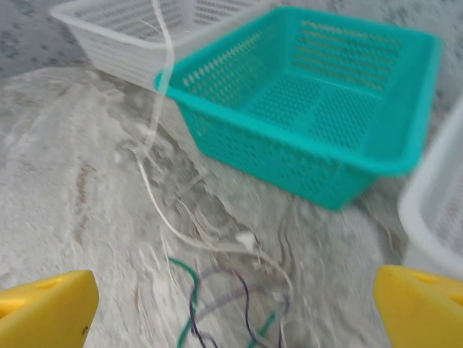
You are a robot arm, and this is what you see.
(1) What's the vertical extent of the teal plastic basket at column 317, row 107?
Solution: About 0.106 m.
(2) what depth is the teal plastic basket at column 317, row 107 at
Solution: About 0.452 m.
